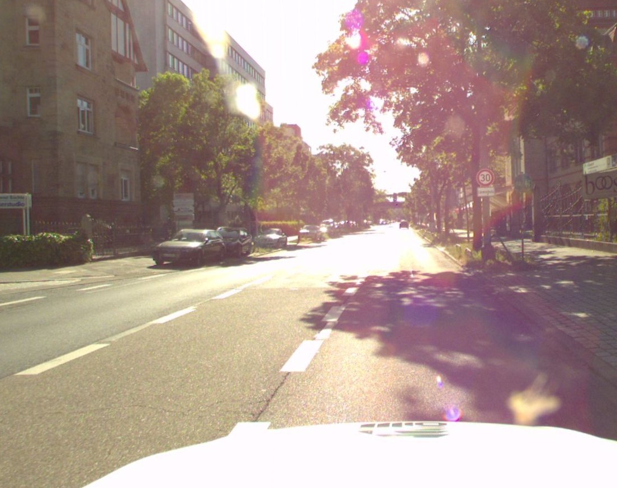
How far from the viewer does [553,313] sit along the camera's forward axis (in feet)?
26.2

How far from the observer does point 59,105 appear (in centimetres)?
2944

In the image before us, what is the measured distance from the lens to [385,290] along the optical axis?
12.1 m

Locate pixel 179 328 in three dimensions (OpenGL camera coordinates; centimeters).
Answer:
(-189, -126, -888)

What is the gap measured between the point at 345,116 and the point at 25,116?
1727cm

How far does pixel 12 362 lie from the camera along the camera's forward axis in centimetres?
694

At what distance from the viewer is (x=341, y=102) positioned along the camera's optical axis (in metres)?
21.8

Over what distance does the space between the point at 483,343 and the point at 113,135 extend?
31.8 m

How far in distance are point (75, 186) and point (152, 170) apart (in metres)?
24.7

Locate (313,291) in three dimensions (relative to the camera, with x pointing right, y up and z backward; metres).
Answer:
(0.23, -1.06, -12.62)

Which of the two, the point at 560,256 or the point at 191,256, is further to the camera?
the point at 191,256

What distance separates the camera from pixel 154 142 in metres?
47.4

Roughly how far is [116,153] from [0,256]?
1468 centimetres

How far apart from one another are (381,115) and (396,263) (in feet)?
28.9

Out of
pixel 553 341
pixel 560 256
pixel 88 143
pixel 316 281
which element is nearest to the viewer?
pixel 553 341

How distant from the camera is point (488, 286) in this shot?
1192 centimetres

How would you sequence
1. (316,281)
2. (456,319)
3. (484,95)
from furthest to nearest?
(484,95), (316,281), (456,319)

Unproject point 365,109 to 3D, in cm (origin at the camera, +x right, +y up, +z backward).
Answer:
(277, 601, -2422)

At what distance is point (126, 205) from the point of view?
117ft

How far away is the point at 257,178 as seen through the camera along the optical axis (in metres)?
34.3

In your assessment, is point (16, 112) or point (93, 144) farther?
point (93, 144)

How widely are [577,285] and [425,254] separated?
15.0m

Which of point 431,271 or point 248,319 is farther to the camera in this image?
point 431,271
